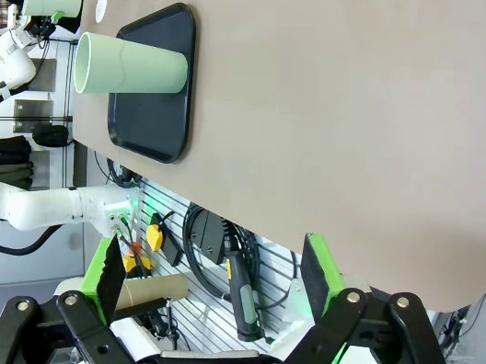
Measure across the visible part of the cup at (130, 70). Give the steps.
Actual size ~ 7.3 cm
Opposite edges: (130, 41), (130, 92)
Apparent size = 92 - 41 = 51 px
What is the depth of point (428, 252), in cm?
22.4
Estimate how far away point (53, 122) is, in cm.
402.9
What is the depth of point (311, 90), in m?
0.32
